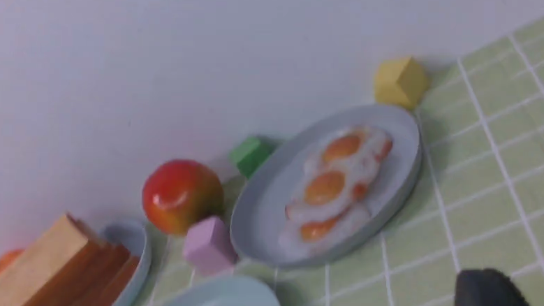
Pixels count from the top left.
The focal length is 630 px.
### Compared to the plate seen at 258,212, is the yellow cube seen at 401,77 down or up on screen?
up

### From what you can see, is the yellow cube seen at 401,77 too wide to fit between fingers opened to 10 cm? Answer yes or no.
No.

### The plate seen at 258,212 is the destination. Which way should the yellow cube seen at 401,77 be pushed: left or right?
left

